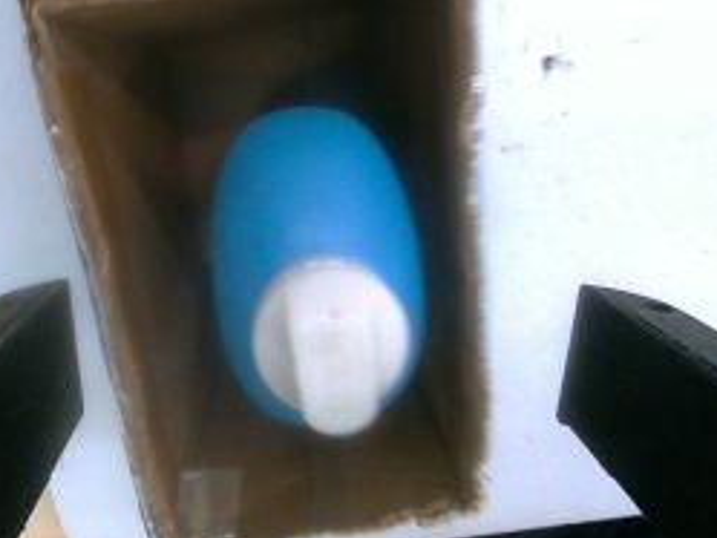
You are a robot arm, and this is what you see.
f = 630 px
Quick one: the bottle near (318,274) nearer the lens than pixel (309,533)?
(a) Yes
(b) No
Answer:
a
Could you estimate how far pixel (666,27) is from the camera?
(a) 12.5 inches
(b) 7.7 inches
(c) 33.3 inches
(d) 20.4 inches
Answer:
a
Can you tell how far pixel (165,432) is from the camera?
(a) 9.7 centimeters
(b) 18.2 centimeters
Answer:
b
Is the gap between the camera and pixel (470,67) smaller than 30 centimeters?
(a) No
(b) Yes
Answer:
b
